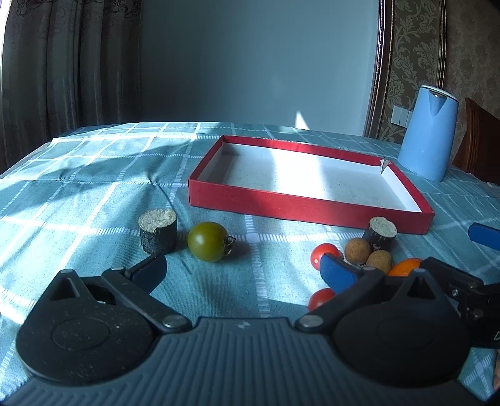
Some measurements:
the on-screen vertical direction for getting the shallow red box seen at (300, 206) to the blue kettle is up
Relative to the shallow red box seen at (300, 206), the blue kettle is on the right in the image.
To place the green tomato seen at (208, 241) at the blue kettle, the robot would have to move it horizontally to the right in the image.
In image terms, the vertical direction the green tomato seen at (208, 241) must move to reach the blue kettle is up.
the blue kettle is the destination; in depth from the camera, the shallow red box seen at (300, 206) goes farther
